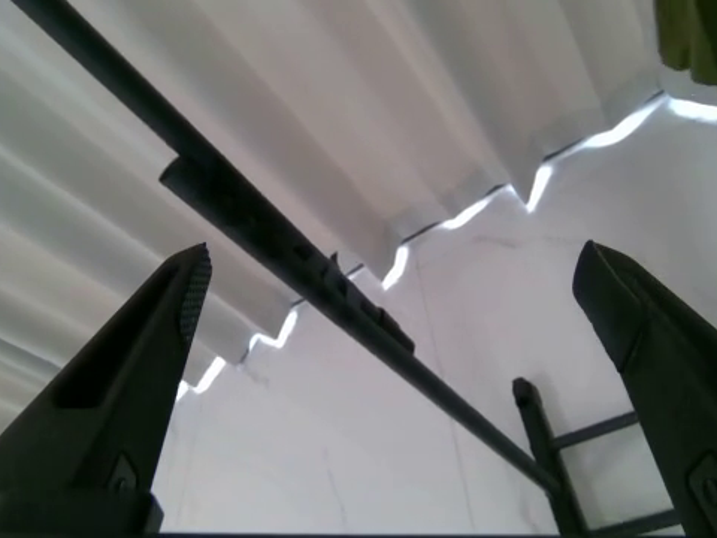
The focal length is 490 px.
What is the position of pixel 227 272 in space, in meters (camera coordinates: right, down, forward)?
(-0.352, 0.011, 1.310)

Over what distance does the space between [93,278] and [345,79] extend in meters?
0.80

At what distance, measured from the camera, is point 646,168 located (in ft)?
3.32

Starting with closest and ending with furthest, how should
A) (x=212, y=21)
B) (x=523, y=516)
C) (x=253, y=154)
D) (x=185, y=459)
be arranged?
(x=523, y=516), (x=212, y=21), (x=253, y=154), (x=185, y=459)

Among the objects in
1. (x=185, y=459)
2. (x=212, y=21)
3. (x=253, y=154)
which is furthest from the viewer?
(x=185, y=459)

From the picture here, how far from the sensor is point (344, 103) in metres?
1.05

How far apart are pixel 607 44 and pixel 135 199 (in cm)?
108.3

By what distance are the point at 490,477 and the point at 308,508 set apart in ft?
1.31

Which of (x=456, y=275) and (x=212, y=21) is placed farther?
(x=456, y=275)

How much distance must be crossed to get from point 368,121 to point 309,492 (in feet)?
2.65

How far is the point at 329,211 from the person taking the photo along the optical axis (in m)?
1.18

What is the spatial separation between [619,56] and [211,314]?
3.872 ft

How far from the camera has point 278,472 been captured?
1.10 metres

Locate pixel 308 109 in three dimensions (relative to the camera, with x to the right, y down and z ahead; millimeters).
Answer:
(-108, -345, 1054)

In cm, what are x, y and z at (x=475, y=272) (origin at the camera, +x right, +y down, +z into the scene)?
(27.1, 0.9, 112.4)

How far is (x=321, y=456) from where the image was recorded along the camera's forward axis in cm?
105.3

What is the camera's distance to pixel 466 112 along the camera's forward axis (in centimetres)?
103.9

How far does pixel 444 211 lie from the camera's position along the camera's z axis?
1.26 metres

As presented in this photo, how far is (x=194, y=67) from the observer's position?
95.4 cm

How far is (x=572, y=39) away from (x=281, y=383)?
104.7 cm

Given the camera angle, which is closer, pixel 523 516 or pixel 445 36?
pixel 523 516

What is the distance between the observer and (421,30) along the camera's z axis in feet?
3.06
